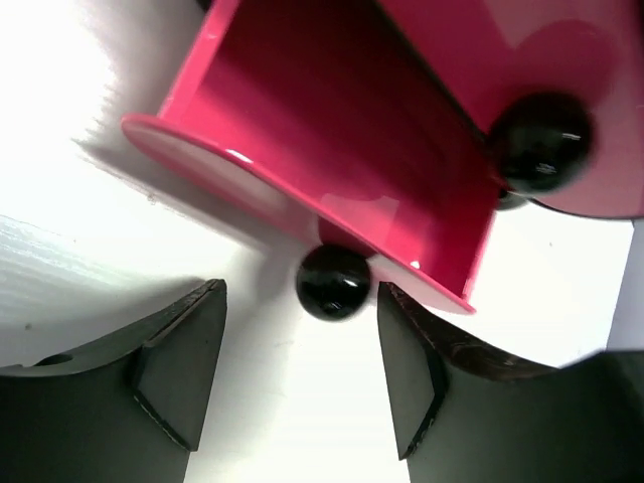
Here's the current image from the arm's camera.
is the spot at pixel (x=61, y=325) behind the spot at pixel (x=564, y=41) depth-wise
Yep
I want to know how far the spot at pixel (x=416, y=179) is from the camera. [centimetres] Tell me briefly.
The spot at pixel (x=416, y=179) sits about 21.6 cm away.
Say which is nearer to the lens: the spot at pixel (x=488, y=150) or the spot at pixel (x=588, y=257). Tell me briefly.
The spot at pixel (x=488, y=150) sits closer.
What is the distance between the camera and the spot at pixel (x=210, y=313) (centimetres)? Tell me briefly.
It's roughly 12.7 cm from the lens.
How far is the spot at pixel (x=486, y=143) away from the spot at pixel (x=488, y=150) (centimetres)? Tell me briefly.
It comes to 0.3 cm.
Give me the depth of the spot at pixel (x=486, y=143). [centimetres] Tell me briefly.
Roughly 12.9 cm from the viewpoint.
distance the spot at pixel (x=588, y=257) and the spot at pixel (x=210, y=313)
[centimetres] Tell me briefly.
I'd say 55.1 cm.
